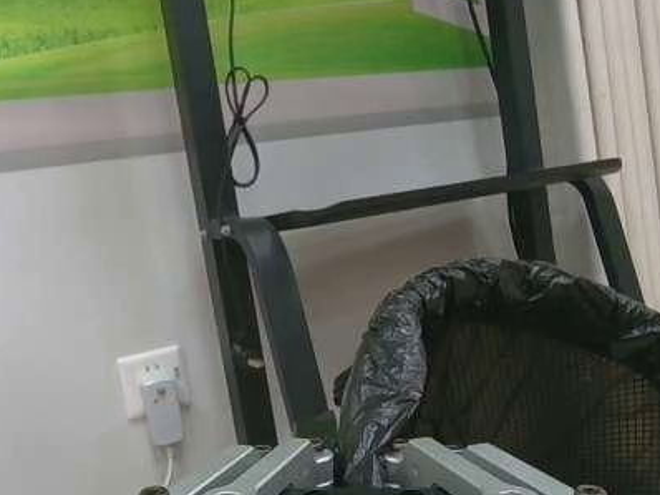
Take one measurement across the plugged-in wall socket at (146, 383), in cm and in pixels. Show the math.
Physical span ≈ 8.2 cm
Edge pixels: (123, 388), (185, 376)
Span in the image = √((185 − 123)² + (388 − 376)²) = 63 px
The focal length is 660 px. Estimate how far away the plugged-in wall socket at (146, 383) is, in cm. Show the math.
Distance from the camera = focal length × physical span / span in the image = 660 × 8.2 / 63 = 85.9 cm
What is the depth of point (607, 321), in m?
0.28
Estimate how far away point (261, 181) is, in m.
0.94
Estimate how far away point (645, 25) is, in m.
1.09
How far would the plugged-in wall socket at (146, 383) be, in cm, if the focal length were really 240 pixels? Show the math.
Distance from the camera = focal length × physical span / span in the image = 240 × 8.2 / 63 = 31.2 cm
